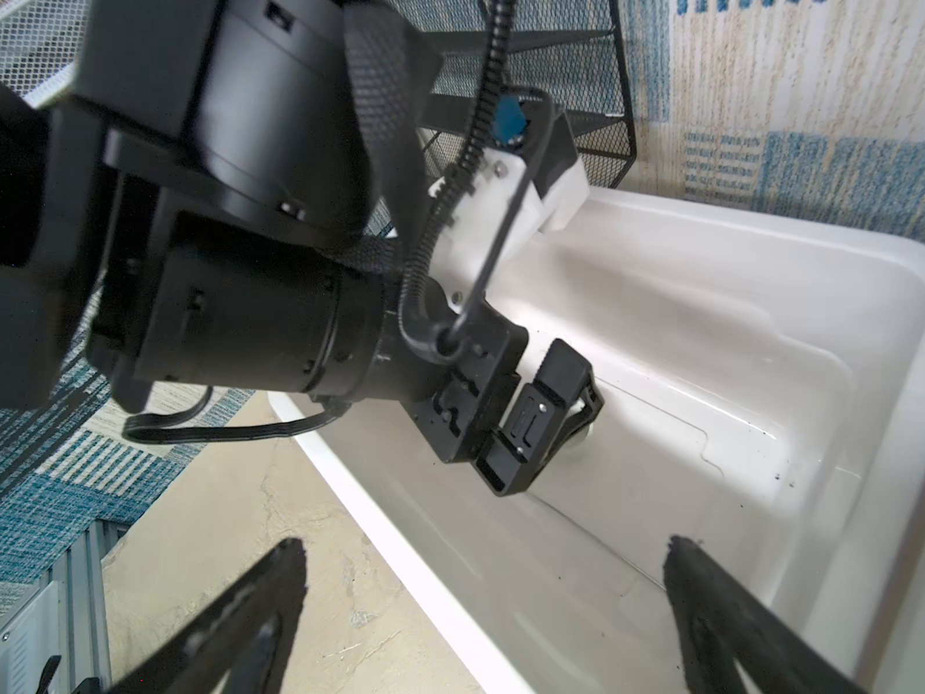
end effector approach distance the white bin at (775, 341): 13.4 cm
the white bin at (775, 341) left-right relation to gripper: right
